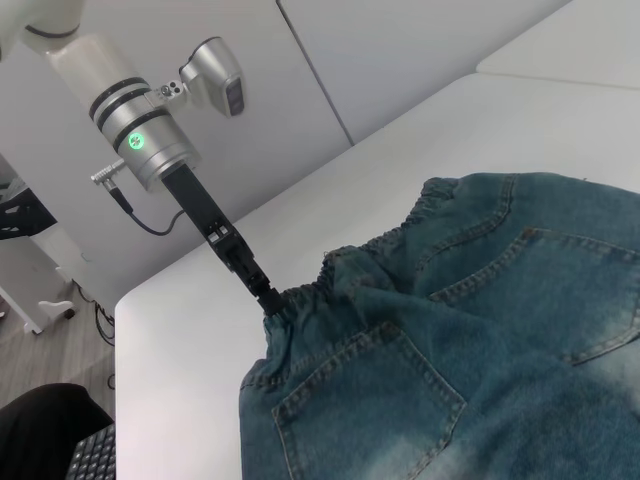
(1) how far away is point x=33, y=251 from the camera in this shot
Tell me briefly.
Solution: Around 320.3 cm.
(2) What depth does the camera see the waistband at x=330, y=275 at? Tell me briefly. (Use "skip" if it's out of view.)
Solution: Maybe 51.2 cm.
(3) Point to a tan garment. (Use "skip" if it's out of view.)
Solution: skip
